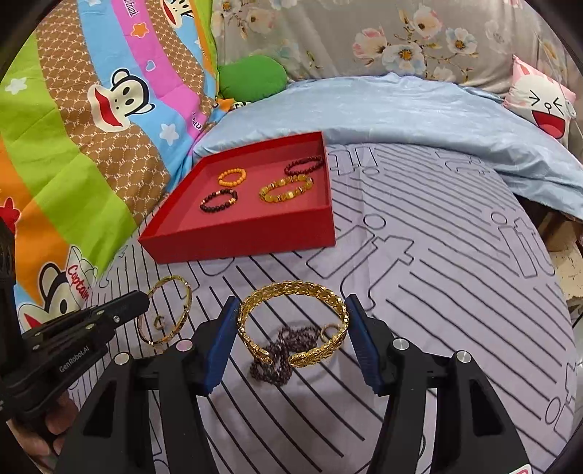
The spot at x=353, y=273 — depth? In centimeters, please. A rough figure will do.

20

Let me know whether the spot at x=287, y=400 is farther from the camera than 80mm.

yes

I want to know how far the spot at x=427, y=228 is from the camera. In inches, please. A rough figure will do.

9

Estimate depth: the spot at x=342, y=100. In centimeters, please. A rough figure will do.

57

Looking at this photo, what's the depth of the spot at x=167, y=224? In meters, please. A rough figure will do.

0.30

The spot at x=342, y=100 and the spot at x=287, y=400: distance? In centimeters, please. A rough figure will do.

72

